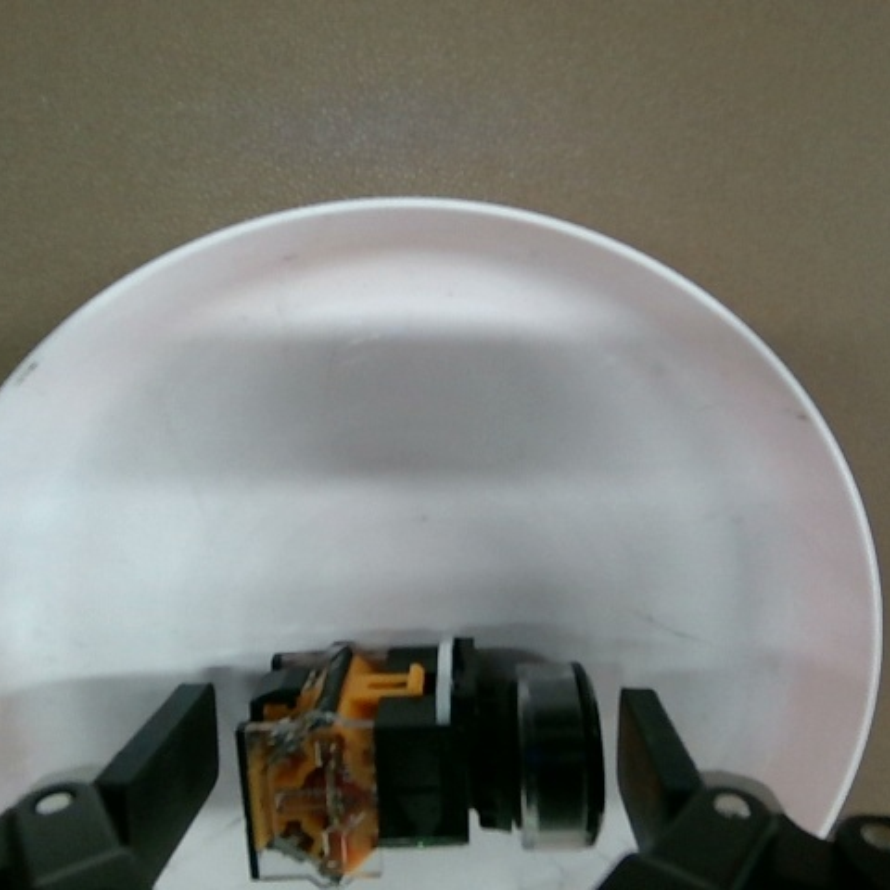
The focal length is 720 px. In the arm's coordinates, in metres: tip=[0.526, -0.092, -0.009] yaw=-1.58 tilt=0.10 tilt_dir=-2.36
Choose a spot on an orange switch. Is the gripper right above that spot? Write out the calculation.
Orange switch: pixel (403, 751)
Spot straight below the gripper: (424, 709)
Error right in the picture ≈ -0.004 m
Error up in the picture ≈ 0.011 m (as if seen from straight overhead; perspective puts the point's pixel below the landing spot)
Picture right, in the arm's axes = (cos(yaw), sin(yaw)) = (cos(-1.58), sin(-1.58)) = (-0.009, -1.000)
Picture up, in the arm's axes = (-sin(yaw), cos(yaw)) = (1.000, -0.009)
Move = error right × picture right + error up × picture up = -0.004 × (-0.009, -1.000) + 0.011 × (1.000, -0.009) = (0.011, 0.004) m
Goal = tip + move = (0.526, -0.092) + (0.011, 0.004) = (0.537, -0.088) m
Length of the move = √(0.011² + 0.004²) = 0.012 m
Lined up (within 0.02 m)? 0.012 < 0.02, so yes
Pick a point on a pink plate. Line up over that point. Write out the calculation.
Pink plate: pixel (392, 464)
Spot straight below the gripper: (424, 709)
Error right in the picture ≈ -0.005 m
Error up in the picture ≈ 0.059 m
Picture right, in the arm's axes = (cos(yaw), sin(yaw)) = (cos(-1.58), sin(-1.58)) = (-0.009, -1.000)
Picture up, in the arm's axes = (-sin(yaw), cos(yaw)) = (1.000, -0.009)
Move = error right × picture right + error up × picture up = -0.005 × (-0.009, -1.000) + 0.059 × (1.000, -0.009) = (0.059, 0.004) m
Goal = tip + move = (0.526, -0.092) + (0.059, 0.004) = (0.585, -0.088) m
Length of the move = √(0.059² + 0.004²) = 0.059 m
Lined up to begin with (within 0.02 m)? 0.059 ≥ 0.02, so no
